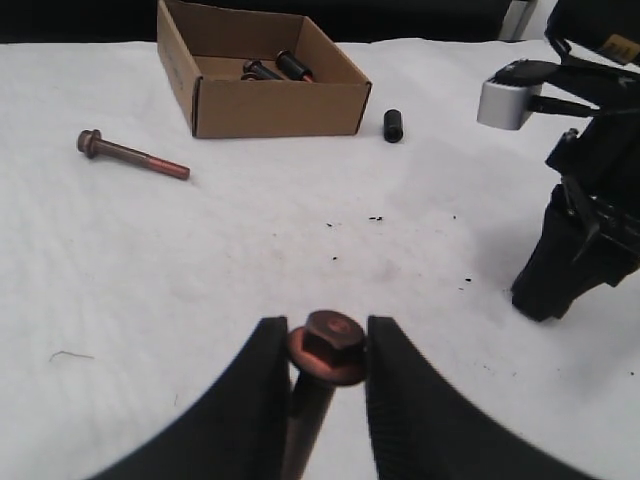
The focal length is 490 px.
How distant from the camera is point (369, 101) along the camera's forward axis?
512mm

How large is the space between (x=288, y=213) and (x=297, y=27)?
262mm

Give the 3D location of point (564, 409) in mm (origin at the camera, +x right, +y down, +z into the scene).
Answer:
(131, 103, 268)

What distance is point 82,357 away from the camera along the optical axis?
0.231 meters

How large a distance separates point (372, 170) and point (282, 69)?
0.561 feet

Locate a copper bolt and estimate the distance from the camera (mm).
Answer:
(312, 395), 112 mm

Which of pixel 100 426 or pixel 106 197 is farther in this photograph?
pixel 106 197

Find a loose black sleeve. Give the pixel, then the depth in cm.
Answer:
(392,124), 45.3 cm

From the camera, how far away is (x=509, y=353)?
290 mm

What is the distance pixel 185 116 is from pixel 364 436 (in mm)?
284

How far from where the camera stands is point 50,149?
0.340 meters

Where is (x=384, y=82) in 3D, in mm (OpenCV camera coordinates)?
(72, -154, 560)

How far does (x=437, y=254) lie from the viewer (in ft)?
1.134

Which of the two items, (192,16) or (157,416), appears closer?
(157,416)

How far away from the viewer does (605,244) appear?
0.258 metres

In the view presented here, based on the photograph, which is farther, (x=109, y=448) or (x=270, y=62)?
(x=270, y=62)

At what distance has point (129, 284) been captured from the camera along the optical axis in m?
0.269

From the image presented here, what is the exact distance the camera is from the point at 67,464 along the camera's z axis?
19.6 cm

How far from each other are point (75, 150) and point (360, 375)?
1.008ft
